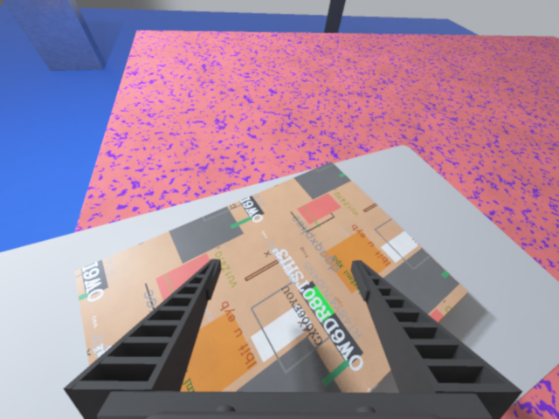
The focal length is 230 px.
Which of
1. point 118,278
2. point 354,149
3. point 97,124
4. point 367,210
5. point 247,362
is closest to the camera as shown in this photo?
point 247,362

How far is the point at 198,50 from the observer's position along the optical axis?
16.74 inches

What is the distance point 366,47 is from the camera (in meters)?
0.504

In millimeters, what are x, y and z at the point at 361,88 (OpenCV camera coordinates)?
(141, -209, 390)

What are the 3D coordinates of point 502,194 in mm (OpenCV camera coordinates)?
(263, -18, 266)

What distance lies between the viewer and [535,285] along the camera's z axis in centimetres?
20.0

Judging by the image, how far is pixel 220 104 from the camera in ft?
1.070

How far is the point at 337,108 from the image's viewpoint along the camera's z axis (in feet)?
1.133

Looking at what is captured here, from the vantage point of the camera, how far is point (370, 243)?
0.619ft

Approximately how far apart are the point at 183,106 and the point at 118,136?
0.307ft

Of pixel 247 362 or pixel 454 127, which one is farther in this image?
pixel 454 127

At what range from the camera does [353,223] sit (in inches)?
7.84

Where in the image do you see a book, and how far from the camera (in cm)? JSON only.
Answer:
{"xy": [273, 288], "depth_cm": 16.1}

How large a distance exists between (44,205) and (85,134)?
0.637 m

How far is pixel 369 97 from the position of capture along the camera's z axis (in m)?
0.374

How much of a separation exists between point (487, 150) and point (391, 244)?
25.7 cm

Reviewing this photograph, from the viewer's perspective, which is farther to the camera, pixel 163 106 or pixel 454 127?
pixel 454 127

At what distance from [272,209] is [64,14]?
9.357 feet
